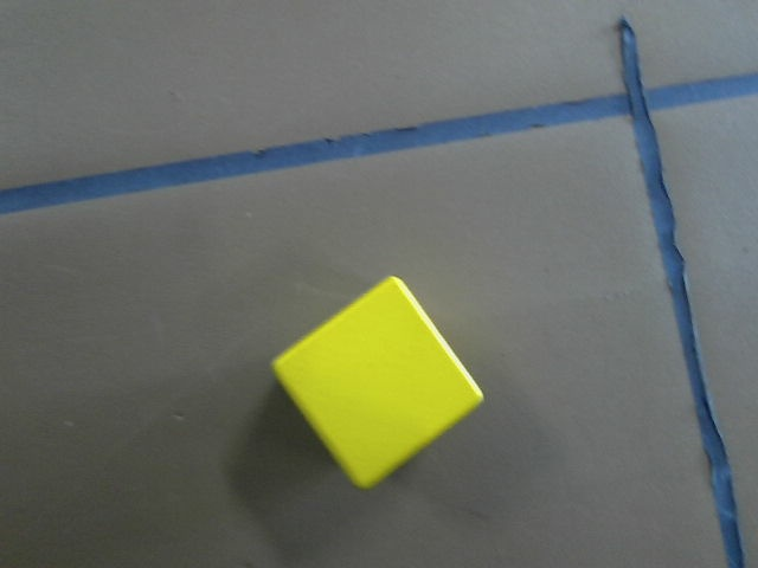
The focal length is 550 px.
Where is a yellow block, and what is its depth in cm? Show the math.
Position in the image: (374, 379)
Edge pixels: (314, 429), (442, 337)
Span in pixels = √((442 − 314)² + (429 − 337)²) = 158 px
Actual span ≈ 4.8 cm
Depth = focal length × actual span ÷ span in pixels = 550 × 4.8 ÷ 158 = 16.7 cm
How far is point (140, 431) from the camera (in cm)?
21.3
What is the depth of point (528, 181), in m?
0.232
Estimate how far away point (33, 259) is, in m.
0.215
